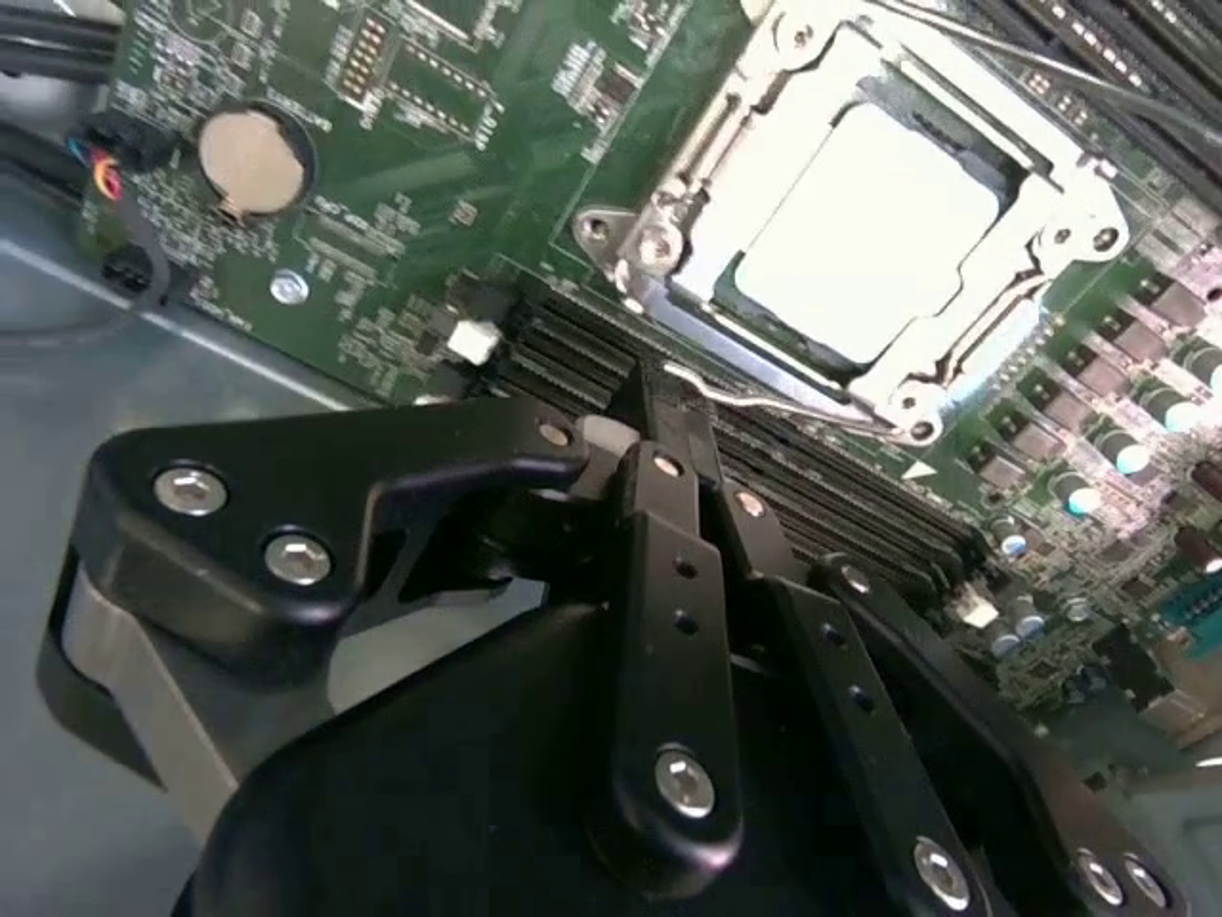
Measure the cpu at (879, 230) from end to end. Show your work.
Physical size ≈ 4.4 cm
Endpoints: (804, 335), (939, 148)
Size in pixels = √((939 - 804)² + (335 - 148)²) = 231 px
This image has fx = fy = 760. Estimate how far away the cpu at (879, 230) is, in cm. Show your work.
Distance from the camera = focal length · physical size / size in pixels = 760 · 4.4 / 231 = 14.5 cm
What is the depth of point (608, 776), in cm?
6.1
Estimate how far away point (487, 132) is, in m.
0.151
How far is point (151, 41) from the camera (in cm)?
14.2
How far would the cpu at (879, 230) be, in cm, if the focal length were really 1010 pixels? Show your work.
Distance from the camera = focal length · physical size / size in pixels = 1010 · 4.4 / 231 = 19.2 cm
